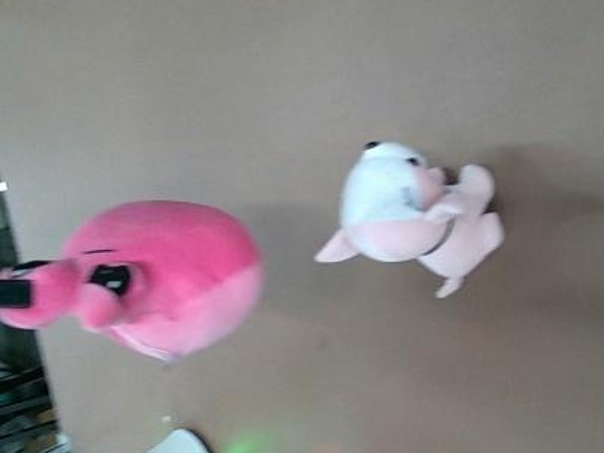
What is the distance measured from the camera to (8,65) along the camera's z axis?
139.0 centimetres

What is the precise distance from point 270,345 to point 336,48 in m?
0.461

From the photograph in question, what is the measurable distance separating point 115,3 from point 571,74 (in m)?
0.793

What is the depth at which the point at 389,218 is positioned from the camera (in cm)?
51.6

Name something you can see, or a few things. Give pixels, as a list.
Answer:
- pink toy [167, 274]

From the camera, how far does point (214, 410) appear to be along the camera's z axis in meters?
1.077

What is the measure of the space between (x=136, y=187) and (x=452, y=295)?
664 mm

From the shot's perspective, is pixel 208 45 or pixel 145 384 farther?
pixel 145 384

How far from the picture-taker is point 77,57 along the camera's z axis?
1165 mm

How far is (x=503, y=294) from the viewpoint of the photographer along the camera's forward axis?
0.623 meters

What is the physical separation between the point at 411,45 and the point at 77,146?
0.813m

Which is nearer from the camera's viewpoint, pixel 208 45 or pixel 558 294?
pixel 558 294

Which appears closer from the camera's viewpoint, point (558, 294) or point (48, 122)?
point (558, 294)

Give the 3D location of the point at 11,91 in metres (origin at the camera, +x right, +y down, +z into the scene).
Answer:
(-0.644, -0.299, 1.402)

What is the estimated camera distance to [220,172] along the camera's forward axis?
929mm

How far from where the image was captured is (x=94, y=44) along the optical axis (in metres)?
1.118

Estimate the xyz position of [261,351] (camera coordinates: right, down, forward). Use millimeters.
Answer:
(-65, 204, 945)

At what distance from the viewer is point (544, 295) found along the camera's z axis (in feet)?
1.936
